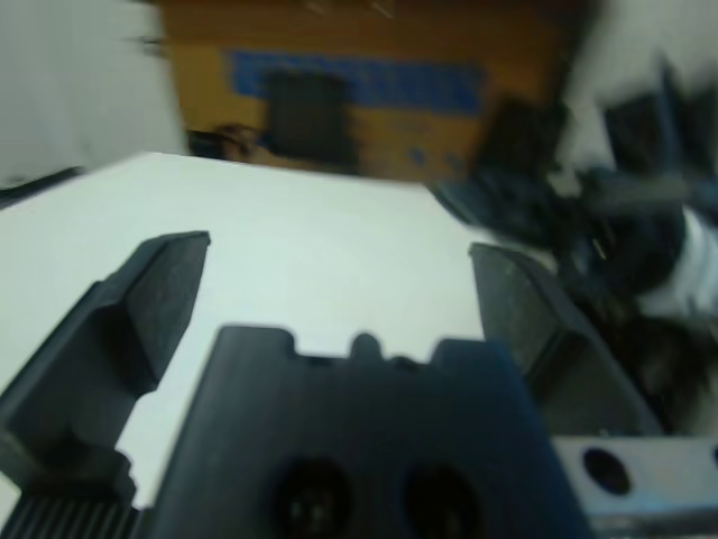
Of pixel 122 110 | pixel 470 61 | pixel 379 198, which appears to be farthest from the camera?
pixel 122 110

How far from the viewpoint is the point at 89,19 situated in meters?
1.452

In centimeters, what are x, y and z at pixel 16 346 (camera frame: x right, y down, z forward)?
(-30.0, 6.9, 29.7)

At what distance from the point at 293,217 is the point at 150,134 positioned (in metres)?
1.602

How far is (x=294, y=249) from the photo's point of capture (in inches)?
18.99

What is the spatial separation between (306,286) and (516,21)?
1.319m

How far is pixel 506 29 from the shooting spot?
1153 millimetres

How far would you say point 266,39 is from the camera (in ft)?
4.349

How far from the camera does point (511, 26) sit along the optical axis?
1145 millimetres

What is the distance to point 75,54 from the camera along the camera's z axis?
1.542 metres

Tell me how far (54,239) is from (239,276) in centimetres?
28.4

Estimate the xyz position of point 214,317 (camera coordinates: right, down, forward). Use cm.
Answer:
(-13.5, 4.8, 35.0)

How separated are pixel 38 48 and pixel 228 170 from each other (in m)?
1.676

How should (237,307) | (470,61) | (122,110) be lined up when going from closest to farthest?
(237,307), (470,61), (122,110)

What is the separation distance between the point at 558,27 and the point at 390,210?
3.581 feet

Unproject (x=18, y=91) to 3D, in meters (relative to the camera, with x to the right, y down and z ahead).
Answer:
(-1.677, -0.934, 1.640)

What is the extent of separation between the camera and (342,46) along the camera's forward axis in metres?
1.283

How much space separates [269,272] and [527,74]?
1.325 m

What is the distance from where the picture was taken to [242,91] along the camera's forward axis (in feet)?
4.788

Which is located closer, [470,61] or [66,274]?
[66,274]

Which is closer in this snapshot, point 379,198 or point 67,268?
point 67,268

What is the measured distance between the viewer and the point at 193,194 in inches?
24.78

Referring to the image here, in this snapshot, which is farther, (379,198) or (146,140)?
(146,140)
